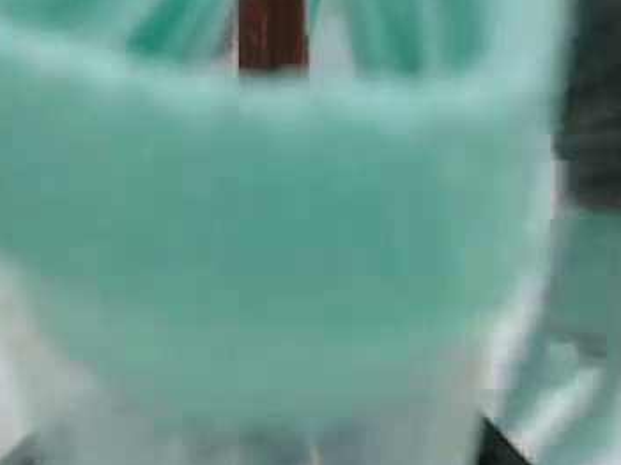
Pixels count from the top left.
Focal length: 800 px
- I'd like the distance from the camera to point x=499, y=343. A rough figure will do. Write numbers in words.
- Two hundred seventy-two millimetres.
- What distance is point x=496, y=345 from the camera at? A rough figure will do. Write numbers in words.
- Two hundred seventy-two millimetres.
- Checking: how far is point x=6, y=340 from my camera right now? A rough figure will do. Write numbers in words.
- Three hundred sixteen millimetres.
